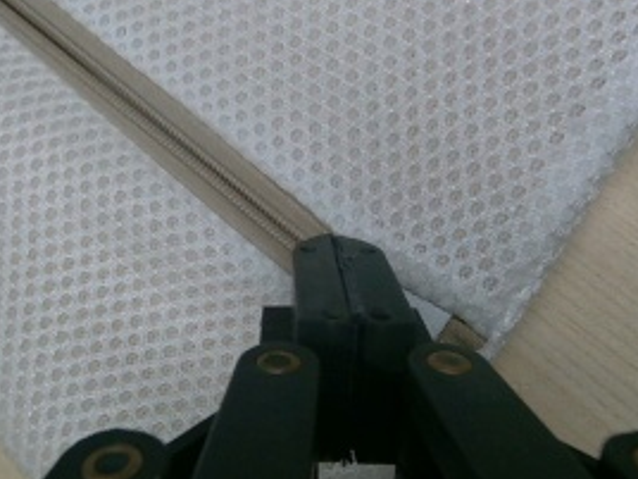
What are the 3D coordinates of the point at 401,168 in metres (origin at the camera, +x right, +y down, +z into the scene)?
(0.018, -0.016, 0.117)

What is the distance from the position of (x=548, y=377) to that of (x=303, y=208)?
62 millimetres

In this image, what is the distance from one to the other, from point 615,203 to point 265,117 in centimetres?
7.9

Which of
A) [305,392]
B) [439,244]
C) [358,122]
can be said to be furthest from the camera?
[358,122]

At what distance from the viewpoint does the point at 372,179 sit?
0.114m

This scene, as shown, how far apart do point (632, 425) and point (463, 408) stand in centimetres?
6.6

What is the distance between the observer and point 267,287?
9.8 cm

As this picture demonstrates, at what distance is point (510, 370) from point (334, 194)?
52 millimetres

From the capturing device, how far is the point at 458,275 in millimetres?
97

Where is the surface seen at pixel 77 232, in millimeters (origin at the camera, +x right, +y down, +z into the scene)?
(-60, -2, 125)

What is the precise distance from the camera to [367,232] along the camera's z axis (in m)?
0.098

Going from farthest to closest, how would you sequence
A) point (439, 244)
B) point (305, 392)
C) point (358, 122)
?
1. point (358, 122)
2. point (439, 244)
3. point (305, 392)

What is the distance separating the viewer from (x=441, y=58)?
0.388ft

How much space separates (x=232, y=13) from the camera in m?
0.126

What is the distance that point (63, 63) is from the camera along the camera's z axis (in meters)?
0.133

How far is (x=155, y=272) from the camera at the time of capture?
12.2 cm

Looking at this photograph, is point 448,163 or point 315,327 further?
point 448,163

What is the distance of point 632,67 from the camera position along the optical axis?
0.113 m

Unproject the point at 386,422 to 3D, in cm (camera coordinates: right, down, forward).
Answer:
(1.0, 2.7, 7.6)

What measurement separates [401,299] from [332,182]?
0.133ft

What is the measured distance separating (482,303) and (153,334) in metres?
0.074

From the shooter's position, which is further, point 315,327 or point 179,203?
point 179,203

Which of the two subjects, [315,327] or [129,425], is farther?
[129,425]
